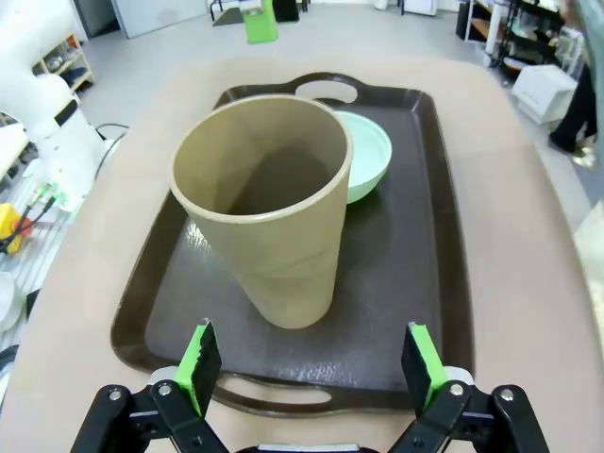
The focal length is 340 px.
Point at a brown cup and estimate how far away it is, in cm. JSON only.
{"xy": [265, 202], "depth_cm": 23.2}
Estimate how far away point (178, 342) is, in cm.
26.5
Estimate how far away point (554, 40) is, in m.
1.672
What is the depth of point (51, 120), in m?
0.438
